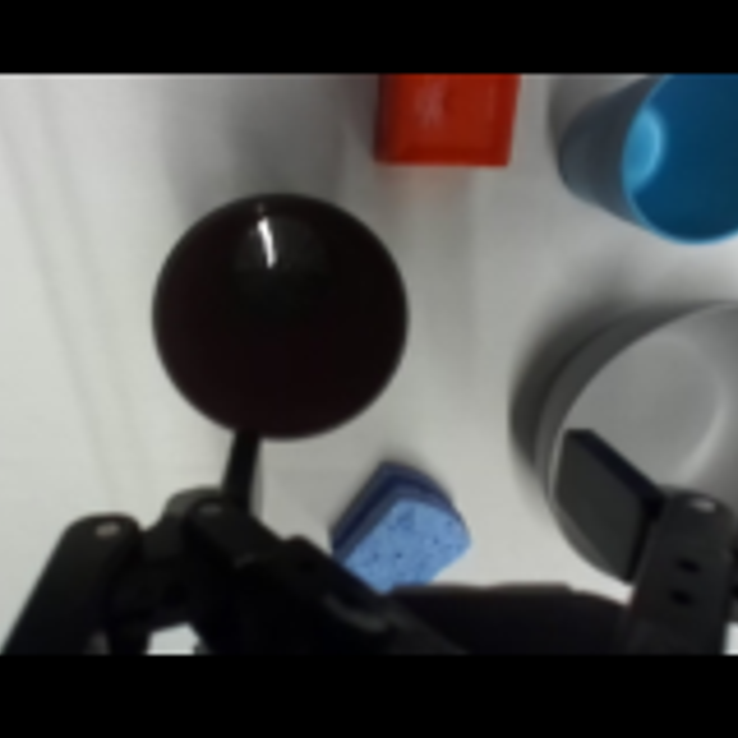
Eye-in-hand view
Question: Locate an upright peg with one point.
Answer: not in the image

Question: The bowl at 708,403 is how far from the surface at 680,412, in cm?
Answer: approx. 1.8cm

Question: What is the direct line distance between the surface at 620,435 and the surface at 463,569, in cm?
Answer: approx. 14.1cm

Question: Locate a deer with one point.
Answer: not visible

